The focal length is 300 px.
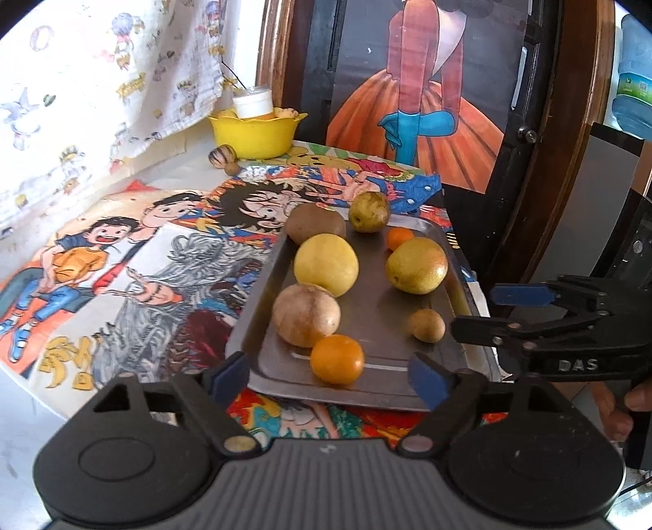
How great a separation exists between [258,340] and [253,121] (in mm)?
466

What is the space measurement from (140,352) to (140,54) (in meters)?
0.387

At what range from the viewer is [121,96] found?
269mm

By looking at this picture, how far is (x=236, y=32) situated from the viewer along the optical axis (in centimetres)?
54.6

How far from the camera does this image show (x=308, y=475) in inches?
1.98

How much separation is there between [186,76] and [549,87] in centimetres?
111.6

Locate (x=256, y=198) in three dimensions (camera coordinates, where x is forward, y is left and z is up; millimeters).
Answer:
(437, 110, 126)

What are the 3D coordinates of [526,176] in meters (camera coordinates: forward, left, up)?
(0.886, -0.721, 0.388)

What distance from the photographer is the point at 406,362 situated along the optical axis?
0.227 metres

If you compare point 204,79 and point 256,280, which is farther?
point 204,79

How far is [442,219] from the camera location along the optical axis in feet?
1.462

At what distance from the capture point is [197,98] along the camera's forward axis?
475 millimetres

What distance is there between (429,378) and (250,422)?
0.120 meters

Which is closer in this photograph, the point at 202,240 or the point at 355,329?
the point at 355,329

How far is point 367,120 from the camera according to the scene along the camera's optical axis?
2.878ft

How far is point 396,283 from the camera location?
0.281 meters

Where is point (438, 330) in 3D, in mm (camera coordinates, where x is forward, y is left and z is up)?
(242, -92, -41)

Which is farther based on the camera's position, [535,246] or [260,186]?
[535,246]

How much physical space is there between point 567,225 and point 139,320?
0.959 m

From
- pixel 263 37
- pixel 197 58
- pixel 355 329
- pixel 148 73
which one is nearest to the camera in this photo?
pixel 355 329

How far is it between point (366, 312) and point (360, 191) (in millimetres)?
287

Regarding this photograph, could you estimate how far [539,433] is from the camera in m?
0.053

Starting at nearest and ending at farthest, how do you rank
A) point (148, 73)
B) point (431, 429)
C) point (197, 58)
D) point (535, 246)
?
point (431, 429)
point (148, 73)
point (197, 58)
point (535, 246)
